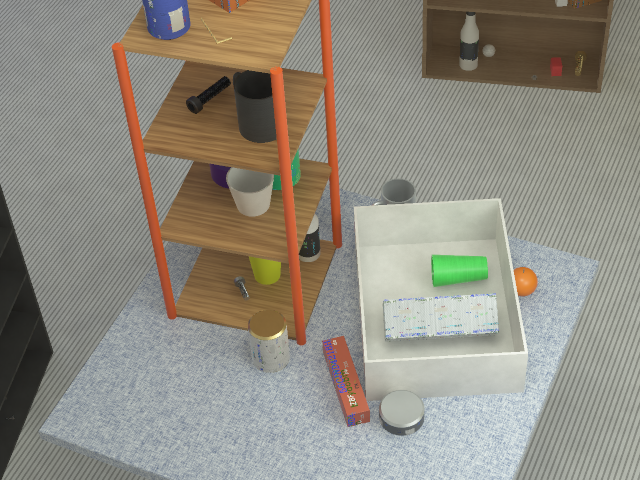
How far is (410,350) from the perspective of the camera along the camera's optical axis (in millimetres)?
2598

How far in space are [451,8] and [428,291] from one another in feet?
5.598

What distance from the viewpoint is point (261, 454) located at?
8.052 feet

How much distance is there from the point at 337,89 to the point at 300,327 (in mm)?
1926

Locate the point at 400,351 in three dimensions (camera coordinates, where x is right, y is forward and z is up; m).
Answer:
(0.158, 2.598, -0.218)

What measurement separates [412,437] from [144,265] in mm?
1614

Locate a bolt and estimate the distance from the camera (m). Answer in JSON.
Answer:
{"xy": [207, 95], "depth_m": 2.403}

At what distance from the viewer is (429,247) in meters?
2.780

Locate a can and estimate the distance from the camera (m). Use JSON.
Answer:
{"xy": [401, 412], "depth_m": 2.461}

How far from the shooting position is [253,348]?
2.542 meters

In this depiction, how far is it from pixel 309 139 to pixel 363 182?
0.263m

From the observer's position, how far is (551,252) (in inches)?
108.61

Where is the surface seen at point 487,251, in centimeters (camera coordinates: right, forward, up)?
(34.9, 276.5, -2.4)

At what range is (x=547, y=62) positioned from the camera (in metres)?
4.409

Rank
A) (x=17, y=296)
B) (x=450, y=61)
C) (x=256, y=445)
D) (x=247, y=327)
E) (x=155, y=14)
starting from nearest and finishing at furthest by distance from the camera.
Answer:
(x=155, y=14)
(x=256, y=445)
(x=247, y=327)
(x=17, y=296)
(x=450, y=61)

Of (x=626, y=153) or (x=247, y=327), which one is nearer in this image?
(x=247, y=327)

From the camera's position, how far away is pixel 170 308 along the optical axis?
265.9 centimetres

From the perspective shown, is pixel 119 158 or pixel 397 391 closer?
pixel 397 391

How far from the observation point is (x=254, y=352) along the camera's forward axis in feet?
8.365
